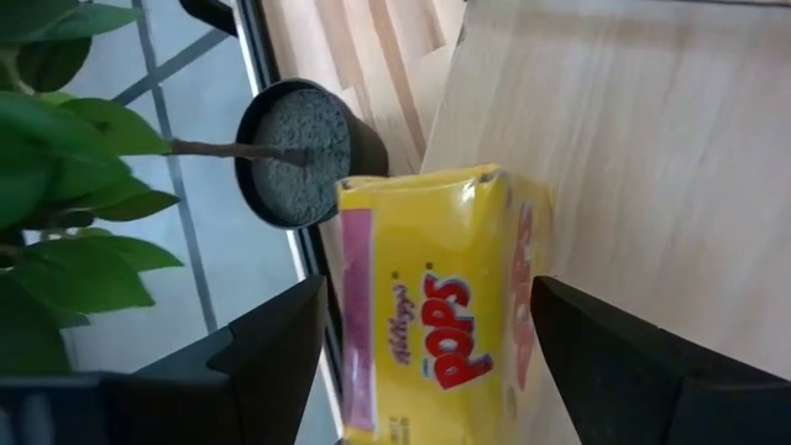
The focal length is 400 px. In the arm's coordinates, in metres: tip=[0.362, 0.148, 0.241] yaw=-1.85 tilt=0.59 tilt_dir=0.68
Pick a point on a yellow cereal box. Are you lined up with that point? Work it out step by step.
Yellow cereal box: at (434, 314)
Spot straight below the gripper: (435, 295)
Offset right in the image ≈ 0.009 m
Offset up in the image ≈ 0.001 m
Image right, in the arm's axes = (cos(yaw), sin(yaw)) = (cos(-1.85), sin(-1.85)) = (-0.276, -0.961)
Image up, in the arm's axes = (-sin(yaw), cos(yaw)) = (0.961, -0.276)
Move = offset right × image right + offset up × image up = 0.009 × (-0.276, -0.961) + 0.001 × (0.961, -0.276) = (-0.002, -0.009) m
Goal = tip + move = (0.362, 0.148) + (-0.002, -0.009) = (0.360, 0.139) m
Distance to move = √((-0.002)² + (-0.009)²) = 0.009 m
Lined up (within 0.02 m)? 0.009 < 0.02, so yes
